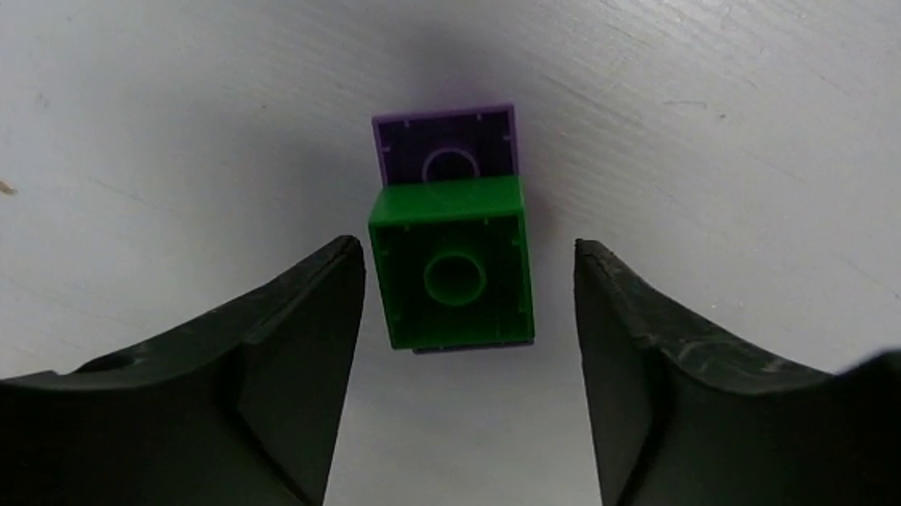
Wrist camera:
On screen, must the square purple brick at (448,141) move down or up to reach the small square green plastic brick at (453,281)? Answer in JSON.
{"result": "down"}
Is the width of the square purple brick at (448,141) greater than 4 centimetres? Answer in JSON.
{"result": false}
